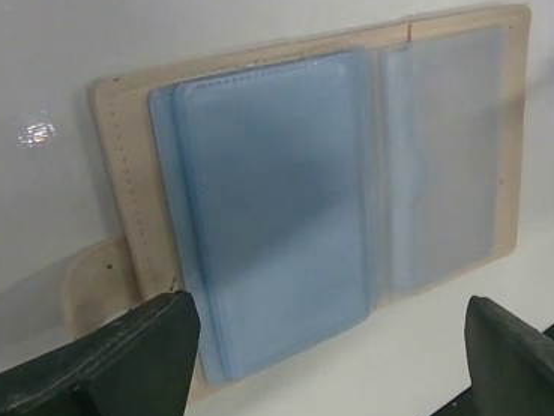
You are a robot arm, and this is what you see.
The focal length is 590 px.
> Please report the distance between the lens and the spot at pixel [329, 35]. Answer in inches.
7.0
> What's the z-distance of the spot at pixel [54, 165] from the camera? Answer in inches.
5.9
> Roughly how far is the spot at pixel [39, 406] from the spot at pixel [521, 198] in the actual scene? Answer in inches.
8.9
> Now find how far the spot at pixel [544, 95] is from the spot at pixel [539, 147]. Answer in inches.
0.9
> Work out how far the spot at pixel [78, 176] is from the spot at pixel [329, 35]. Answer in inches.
3.2
